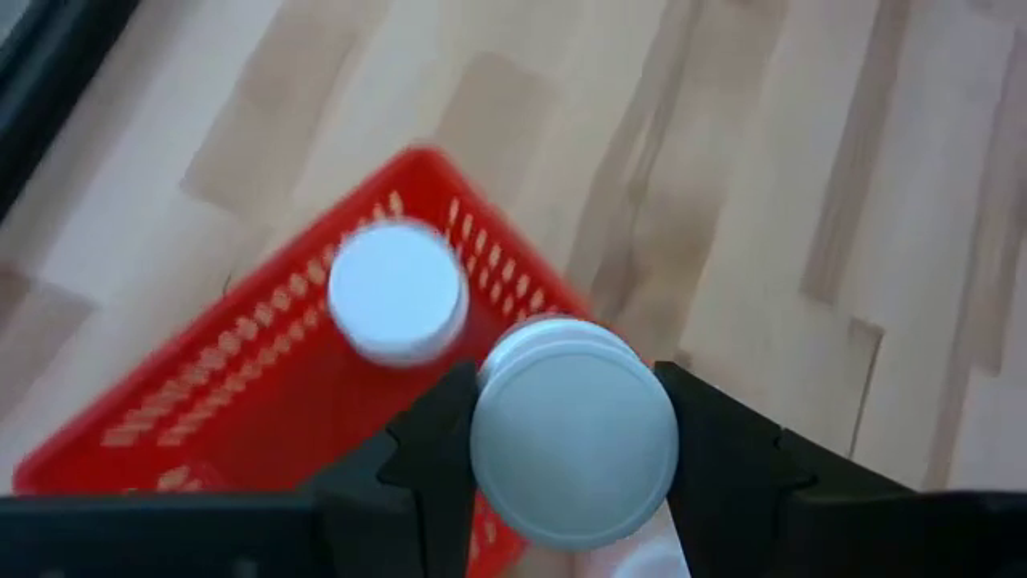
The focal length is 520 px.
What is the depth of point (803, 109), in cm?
24.5
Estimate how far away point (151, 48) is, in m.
0.221
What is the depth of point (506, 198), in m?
0.224
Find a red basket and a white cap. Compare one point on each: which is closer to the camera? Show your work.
Red basket: pixel (254, 398), depth ≈ 20.0 cm
White cap: pixel (397, 283), depth ≈ 14.2 cm
Comparison: 14.2 < 20.0
Closer: white cap
